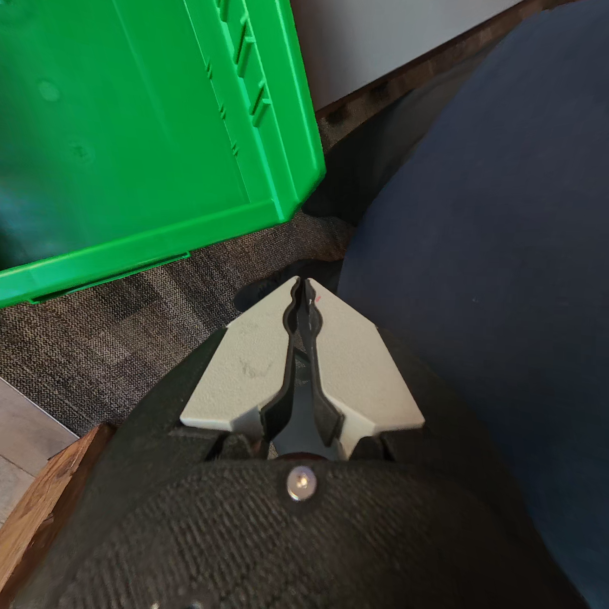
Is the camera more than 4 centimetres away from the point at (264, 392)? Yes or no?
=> yes
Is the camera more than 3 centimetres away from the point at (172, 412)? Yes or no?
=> yes
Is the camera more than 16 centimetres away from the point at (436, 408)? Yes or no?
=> no
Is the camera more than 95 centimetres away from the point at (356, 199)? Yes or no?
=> no
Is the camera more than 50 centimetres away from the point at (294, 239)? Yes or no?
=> yes
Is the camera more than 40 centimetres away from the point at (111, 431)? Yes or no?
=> yes
